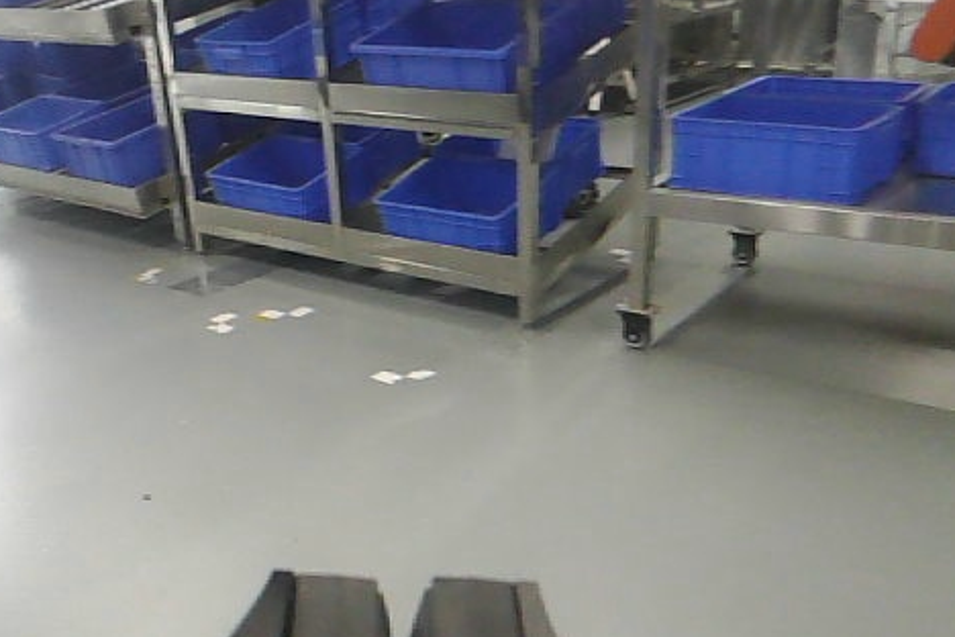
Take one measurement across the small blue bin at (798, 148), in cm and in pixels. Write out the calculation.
True size ≈ 48.1 cm
Opposite edges: (674, 140), (902, 156)
Size in pixels = sqrt((902 - 674)^2 + (156 - 140)^2) = 229 px
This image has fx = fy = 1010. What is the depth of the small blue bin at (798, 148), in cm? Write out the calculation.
Distance = focal length * true size / size in pixels = 1010 * 48.1 / 229 = 212.1 cm
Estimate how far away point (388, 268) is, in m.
2.75
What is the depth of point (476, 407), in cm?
215.9
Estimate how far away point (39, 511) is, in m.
1.90
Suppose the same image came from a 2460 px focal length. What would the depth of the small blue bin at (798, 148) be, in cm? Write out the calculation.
Distance = focal length * true size / size in pixels = 2460 * 48.1 / 229 = 516.7 cm
